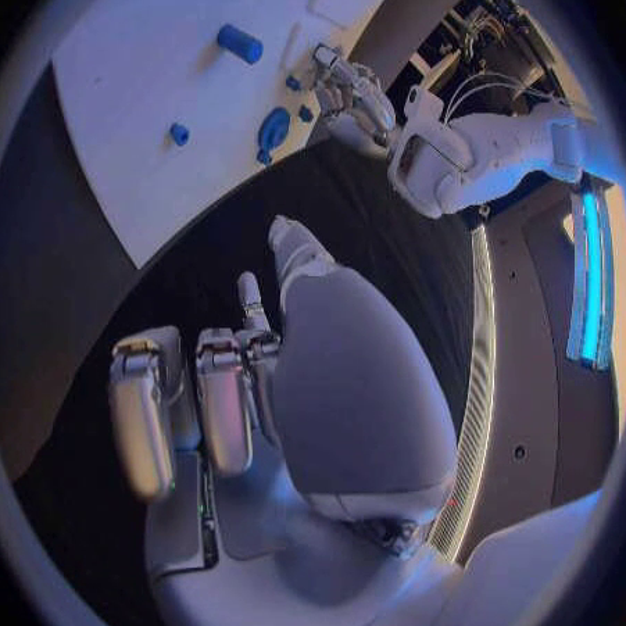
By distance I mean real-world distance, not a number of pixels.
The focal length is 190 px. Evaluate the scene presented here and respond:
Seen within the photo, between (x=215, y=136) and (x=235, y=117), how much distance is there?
29mm

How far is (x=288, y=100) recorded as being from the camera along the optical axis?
0.205 meters

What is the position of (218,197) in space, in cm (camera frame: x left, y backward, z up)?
(14.6, -24.8, 14.5)

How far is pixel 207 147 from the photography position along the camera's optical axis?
153mm

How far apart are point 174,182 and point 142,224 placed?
0.165ft

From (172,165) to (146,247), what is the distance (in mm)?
96

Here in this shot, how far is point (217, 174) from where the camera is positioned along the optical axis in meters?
0.205

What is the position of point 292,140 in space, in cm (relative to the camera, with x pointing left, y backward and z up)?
(3.7, -30.6, 26.9)

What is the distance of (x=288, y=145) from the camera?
0.306 m

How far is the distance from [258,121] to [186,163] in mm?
112

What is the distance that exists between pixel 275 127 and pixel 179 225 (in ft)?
0.574

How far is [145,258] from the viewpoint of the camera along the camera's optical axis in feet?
0.581

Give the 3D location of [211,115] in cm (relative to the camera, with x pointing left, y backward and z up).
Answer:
(9.5, -12.5, 15.3)

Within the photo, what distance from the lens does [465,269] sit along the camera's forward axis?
1594 mm

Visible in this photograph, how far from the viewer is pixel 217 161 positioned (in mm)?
186

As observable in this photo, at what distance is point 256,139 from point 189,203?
0.120m

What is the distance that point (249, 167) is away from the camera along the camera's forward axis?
259 millimetres

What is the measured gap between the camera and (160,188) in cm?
13.2
